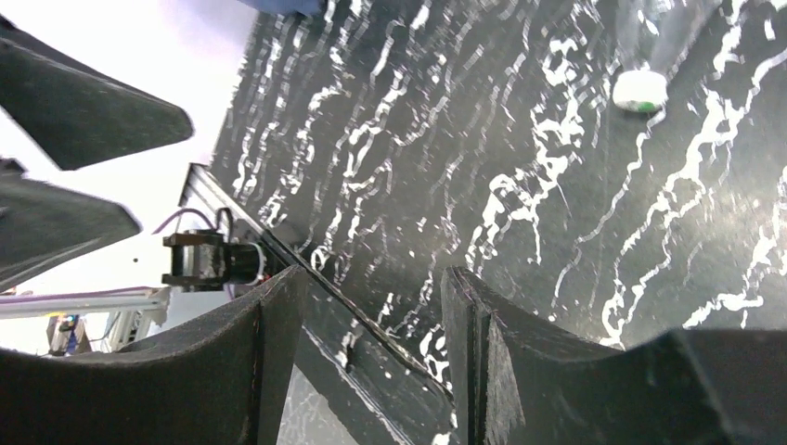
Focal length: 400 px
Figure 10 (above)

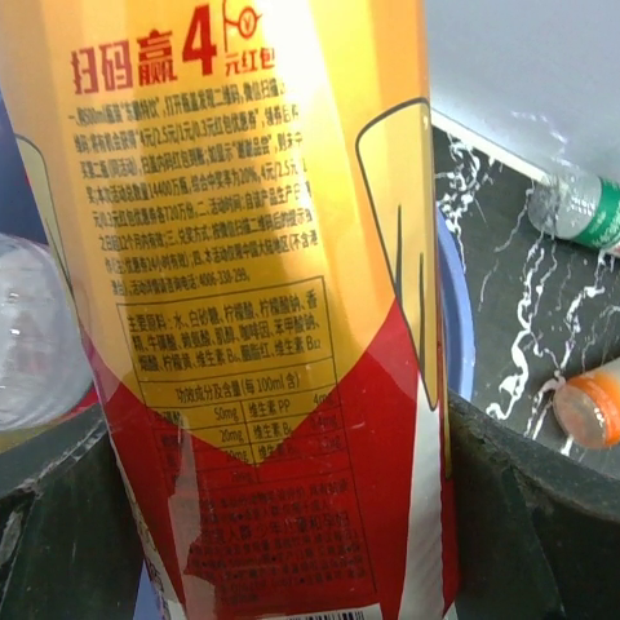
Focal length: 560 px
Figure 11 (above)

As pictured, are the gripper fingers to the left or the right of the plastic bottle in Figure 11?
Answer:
left
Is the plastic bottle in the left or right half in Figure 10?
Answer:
right
